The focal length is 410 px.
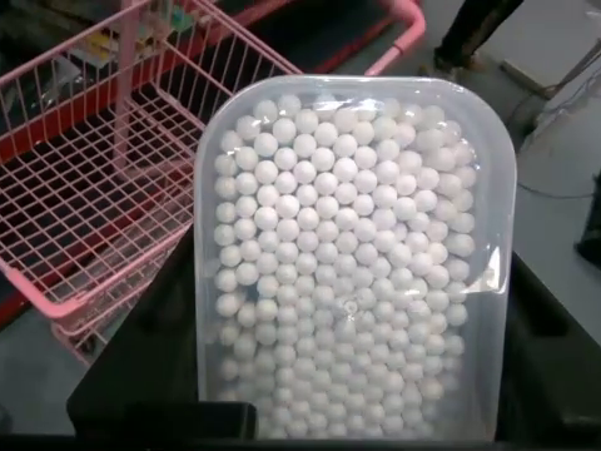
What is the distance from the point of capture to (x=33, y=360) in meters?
1.004

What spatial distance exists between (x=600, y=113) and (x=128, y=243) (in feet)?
7.557

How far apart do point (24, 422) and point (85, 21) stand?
0.921 meters

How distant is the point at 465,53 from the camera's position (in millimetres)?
1691

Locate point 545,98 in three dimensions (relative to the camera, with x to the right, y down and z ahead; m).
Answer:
(1.206, -0.627, 1.994)

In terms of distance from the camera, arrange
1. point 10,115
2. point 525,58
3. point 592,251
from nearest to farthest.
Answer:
point 10,115
point 592,251
point 525,58

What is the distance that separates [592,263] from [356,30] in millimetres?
1354

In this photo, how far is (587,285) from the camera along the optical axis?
152.8 centimetres

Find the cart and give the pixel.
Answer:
[55,213]

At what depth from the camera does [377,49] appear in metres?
1.858

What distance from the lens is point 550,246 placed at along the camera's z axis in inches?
61.68

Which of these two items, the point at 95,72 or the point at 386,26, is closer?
the point at 95,72

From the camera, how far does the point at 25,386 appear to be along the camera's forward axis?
3.213 ft

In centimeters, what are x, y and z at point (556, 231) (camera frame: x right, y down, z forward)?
(101.9, 2.3, 161.1)

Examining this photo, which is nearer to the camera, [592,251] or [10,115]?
[10,115]

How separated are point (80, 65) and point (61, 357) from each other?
27.80 inches

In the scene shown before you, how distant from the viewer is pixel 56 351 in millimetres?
1024

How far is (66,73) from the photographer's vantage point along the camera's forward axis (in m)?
0.798
